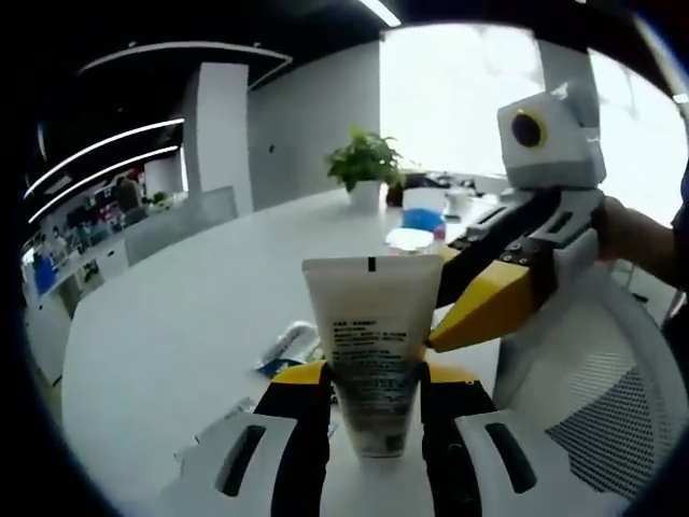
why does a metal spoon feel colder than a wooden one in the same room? metal conducts heat away from your hand faster than wood does.
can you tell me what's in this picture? a gripper with yellow-tipped jaws is holding a pale tube with printed text over a white table, with another gripper beside it and a leafy plant further back.
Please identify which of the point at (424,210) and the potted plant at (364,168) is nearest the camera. the point at (424,210)
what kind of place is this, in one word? office
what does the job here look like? it looks like someone is using hand-held grippers to pick up and move a tube.
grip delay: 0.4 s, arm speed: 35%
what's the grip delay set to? the grip delay is 0.4 s.
